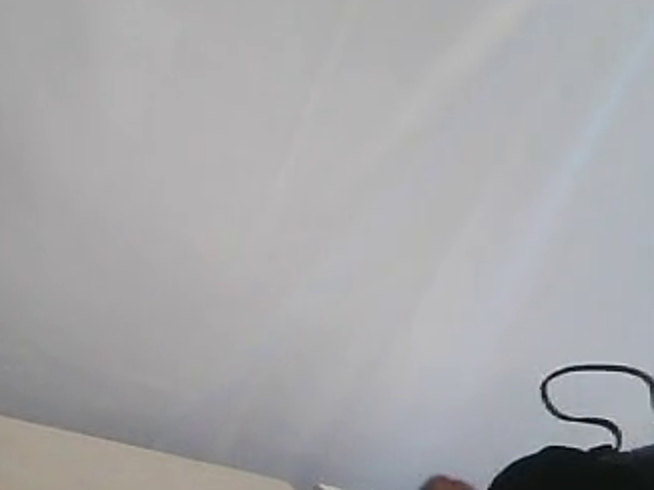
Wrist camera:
Along the viewing direction, how far away is the spot at pixel [261, 370]? Answer: The z-distance from the camera to the spot at pixel [261, 370] is 1.19 m.
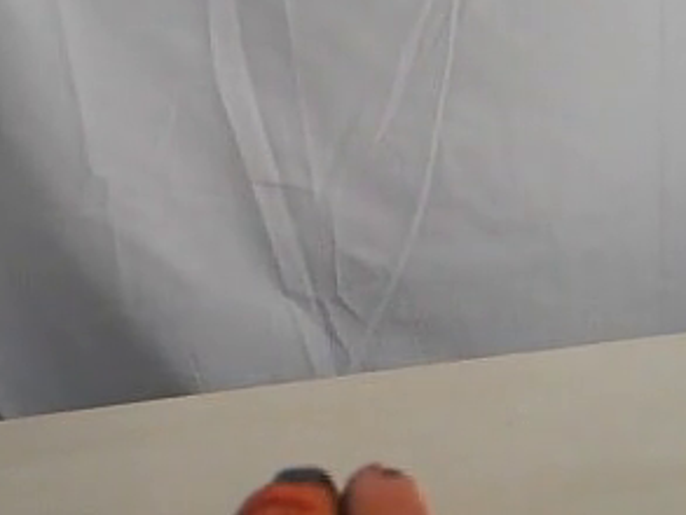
Along the viewing direction, how far away is the spot at pixel [546, 387]? Answer: The z-distance from the camera to the spot at pixel [546, 387] is 0.66 m.
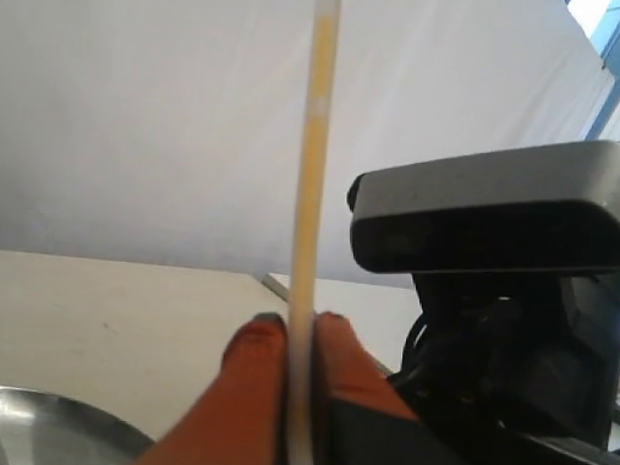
Along the viewing direction, how far away is the spot at pixel [114, 217]? Answer: The z-distance from the camera to the spot at pixel [114, 217] is 1.02 m.
